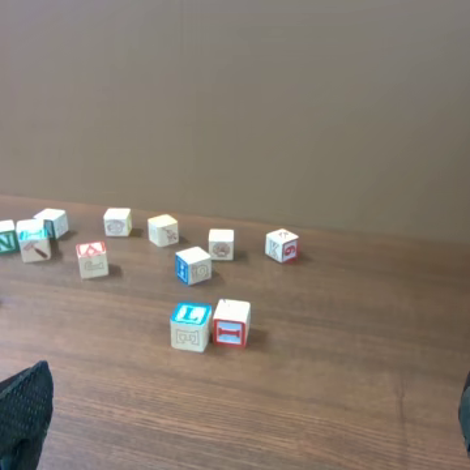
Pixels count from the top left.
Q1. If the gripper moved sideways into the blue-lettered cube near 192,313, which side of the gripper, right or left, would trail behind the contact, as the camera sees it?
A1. Right.

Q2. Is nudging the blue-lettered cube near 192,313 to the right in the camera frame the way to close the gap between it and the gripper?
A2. Yes.

